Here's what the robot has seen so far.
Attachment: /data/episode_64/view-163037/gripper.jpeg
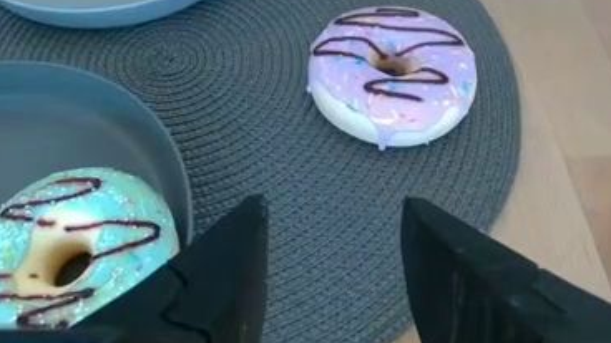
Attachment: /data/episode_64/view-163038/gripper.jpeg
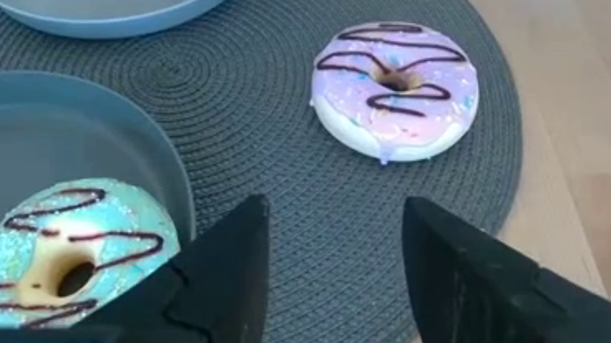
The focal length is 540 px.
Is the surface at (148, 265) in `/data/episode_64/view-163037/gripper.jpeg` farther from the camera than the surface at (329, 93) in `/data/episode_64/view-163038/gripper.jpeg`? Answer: no
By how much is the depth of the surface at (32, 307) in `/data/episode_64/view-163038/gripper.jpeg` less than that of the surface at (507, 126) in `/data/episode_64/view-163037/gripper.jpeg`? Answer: 8.8 cm
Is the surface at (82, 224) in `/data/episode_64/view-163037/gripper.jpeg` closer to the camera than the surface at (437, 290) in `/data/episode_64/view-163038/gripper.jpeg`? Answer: no
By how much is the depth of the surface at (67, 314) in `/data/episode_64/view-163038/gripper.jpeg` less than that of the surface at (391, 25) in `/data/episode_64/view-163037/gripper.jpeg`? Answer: 8.9 cm
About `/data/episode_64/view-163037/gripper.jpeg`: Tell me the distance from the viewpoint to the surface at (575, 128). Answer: 27.4 cm
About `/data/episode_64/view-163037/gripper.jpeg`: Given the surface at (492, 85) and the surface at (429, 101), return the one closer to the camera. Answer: the surface at (429, 101)
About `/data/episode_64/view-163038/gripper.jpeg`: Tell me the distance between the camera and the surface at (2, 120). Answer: 26.4 cm
